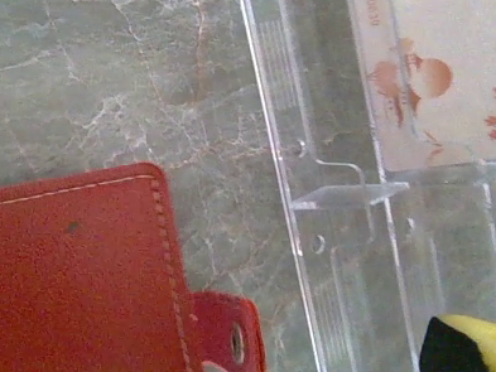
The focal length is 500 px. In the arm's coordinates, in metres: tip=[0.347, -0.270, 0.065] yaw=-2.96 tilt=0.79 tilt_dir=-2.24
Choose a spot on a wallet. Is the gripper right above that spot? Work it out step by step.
Wallet: pixel (0, 295)
Spot straight below the gripper: (135, 319)
Error right in the image ≈ -0.027 m
Error up in the image ≈ 0.008 m
Image right, in the arm's axes = (cos(yaw), sin(yaw)) = (cos(-2.96), sin(-2.96)) = (-0.984, -0.181)
Image up, in the arm's axes = (-sin(yaw), cos(yaw)) = (0.181, -0.984)
Move = error right * image right + error up * image up = -0.027 * (-0.984, -0.181) + 0.008 * (0.181, -0.984) = (0.028, -0.003) m
New position = tip + move = (0.347, -0.270) + (0.028, -0.003) = (0.375, -0.273) m
Length of the move = sqrt(0.028^2 + (-0.003)^2) = 0.028 m
Lined up (within 0.02 m)? 0.028 >= 0.02, so no
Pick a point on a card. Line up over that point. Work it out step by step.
Card: pixel (466, 19)
Spot straight below the gripper: (135, 319)
Error right in the image ≈ 0.104 m
Error up in the image ≈ 0.079 m
Image right, in the arm's axes = (cos(yaw), sin(yaw)) = (cos(-2.96), sin(-2.96)) = (-0.984, -0.181)
Image up, in the arm's axes = (-sin(yaw), cos(yaw)) = (0.181, -0.984)
Move = error right * image right + error up * image up = 0.104 * (-0.984, -0.181) + 0.079 * (0.181, -0.984) = (-0.088, -0.097) m
New position = tip + move = (0.347, -0.270) + (-0.088, -0.097) = (0.259, -0.367) m
Length of the move = sqrt((-0.088)^2 + (-0.097)^2) = 0.131 m
Lined up already (within 0.02 m)? 0.131 >= 0.02, so no
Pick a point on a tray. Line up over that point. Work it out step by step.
Tray: pixel (292, 107)
Spot straight below the gripper: (135, 319)
Error right in the image ≈ 0.082 m
Error up in the image ≈ 0.056 m
Image right, in the arm's axes = (cos(yaw), sin(yaw)) = (cos(-2.96), sin(-2.96)) = (-0.984, -0.181)
Image up, in the arm's axes = (-sin(yaw), cos(yaw)) = (0.181, -0.984)
Move = error right * image right + error up * image up = 0.082 * (-0.984, -0.181) + 0.056 * (0.181, -0.984) = (-0.071, -0.070) m
New position = tip + move = (0.347, -0.270) + (-0.071, -0.070) = (0.276, -0.340) m
Length of the move = sqrt((-0.071)^2 + (-0.070)^2) = 0.100 m
Lined up already (within 0.02 m)? 0.100 >= 0.02, so no
